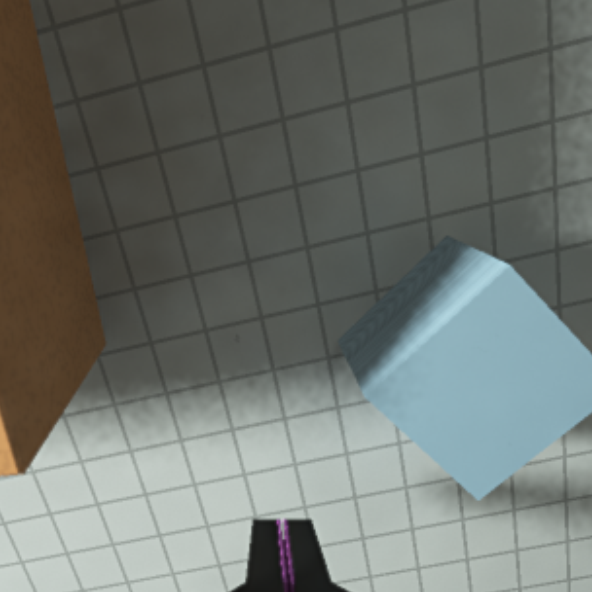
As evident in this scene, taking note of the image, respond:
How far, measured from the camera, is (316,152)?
0.164 metres

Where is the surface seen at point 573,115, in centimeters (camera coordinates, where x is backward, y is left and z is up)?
(-16.8, -6.8, 4.3)

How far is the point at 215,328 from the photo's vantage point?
0.172 m

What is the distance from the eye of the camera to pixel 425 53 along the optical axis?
0.528 ft

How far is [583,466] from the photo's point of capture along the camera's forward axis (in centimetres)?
19.4

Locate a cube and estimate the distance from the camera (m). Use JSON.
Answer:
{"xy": [474, 365], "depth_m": 0.138}

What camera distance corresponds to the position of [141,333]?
17.0 cm

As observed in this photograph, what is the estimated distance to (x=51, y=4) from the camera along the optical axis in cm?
14.9

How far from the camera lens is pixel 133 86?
0.510 ft

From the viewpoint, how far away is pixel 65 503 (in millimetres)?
181
